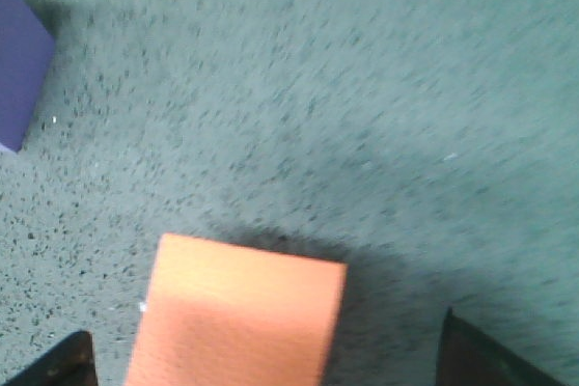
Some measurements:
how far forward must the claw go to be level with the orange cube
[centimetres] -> 3.6 cm
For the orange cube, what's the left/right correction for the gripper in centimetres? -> 1.0 cm to the left
